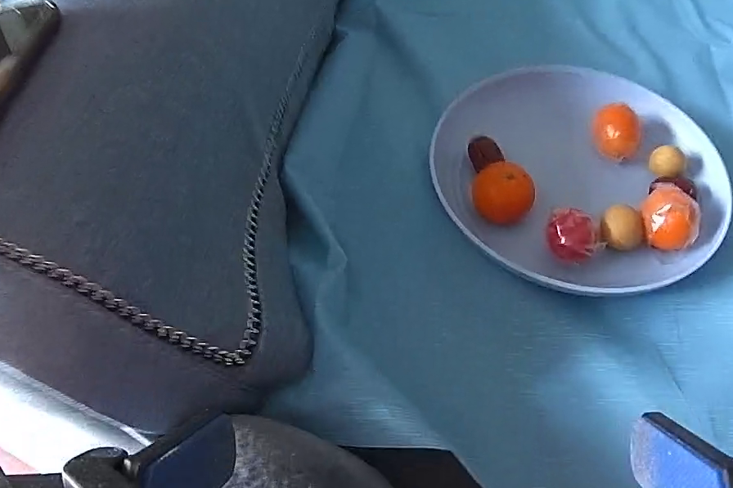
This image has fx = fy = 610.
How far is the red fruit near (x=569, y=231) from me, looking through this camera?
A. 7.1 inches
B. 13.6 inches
B
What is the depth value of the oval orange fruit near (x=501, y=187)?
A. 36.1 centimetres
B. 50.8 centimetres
A
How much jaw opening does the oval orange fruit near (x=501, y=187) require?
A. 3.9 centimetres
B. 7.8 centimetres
A
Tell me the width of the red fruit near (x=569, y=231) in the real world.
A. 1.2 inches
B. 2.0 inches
A
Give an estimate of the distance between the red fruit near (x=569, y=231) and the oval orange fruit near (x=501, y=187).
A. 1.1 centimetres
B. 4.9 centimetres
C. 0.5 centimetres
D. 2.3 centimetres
B
